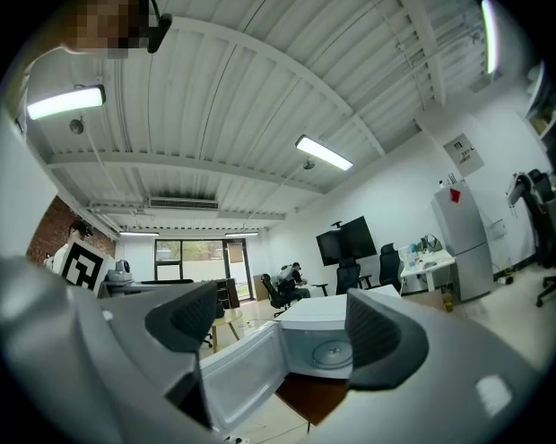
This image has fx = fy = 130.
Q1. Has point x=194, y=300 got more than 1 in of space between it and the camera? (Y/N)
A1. Y

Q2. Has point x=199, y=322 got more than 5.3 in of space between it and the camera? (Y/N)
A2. N

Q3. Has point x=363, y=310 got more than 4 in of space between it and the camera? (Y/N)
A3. N

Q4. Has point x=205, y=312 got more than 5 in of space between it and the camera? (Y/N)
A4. N

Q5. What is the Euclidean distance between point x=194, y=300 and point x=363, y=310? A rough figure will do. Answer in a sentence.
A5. The distance of point x=194, y=300 from point x=363, y=310 is about 9 cm.

